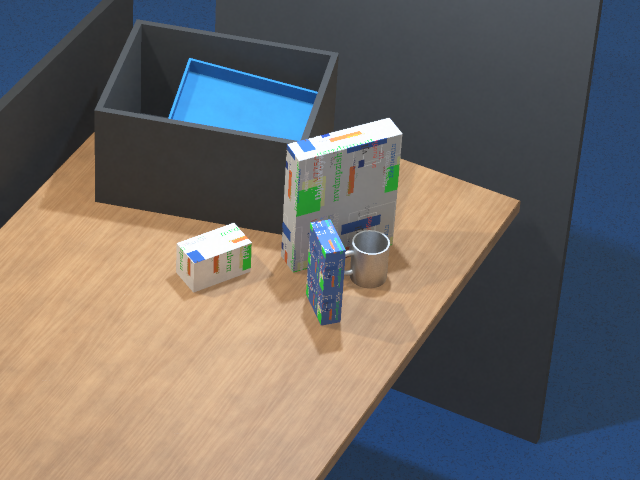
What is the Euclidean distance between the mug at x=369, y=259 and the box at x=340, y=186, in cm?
It's about 14 cm.
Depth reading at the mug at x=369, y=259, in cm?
About 484 cm.
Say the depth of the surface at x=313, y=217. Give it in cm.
484 cm or so.
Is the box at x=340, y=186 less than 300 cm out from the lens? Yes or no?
No.
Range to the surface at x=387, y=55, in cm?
About 543 cm.
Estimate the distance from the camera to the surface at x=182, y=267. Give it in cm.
I'd say 486 cm.
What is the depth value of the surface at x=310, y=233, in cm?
The camera is 476 cm from the surface at x=310, y=233.
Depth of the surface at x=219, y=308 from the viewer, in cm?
It's about 482 cm away.
